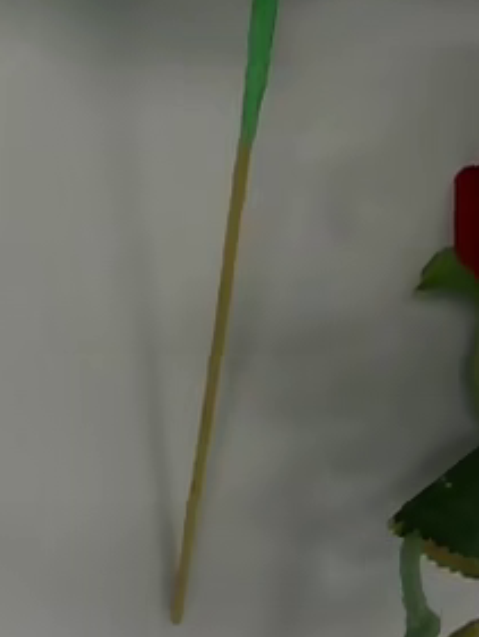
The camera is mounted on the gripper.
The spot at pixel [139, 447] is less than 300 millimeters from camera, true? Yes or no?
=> Yes
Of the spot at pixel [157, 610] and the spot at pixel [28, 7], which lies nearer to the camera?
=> The spot at pixel [28, 7]
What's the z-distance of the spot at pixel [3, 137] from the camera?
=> About 186 millimeters
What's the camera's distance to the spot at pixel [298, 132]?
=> About 195 millimeters
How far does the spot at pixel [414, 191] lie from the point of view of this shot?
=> About 204 millimeters
